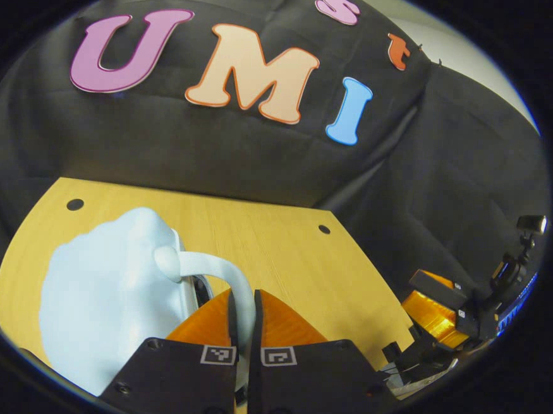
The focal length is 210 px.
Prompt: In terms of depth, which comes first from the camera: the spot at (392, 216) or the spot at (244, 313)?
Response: the spot at (244, 313)

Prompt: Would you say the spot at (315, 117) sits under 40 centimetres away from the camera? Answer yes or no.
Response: no

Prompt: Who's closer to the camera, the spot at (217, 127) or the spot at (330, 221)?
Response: the spot at (217, 127)

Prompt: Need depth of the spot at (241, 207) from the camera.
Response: ~66.3 centimetres

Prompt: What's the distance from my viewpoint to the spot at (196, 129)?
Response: ~46.3 centimetres

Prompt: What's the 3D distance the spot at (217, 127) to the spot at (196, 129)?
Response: ~5.6 centimetres

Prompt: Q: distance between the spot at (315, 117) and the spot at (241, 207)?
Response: ~41.7 centimetres

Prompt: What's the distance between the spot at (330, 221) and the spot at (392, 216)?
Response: ~37.8 centimetres

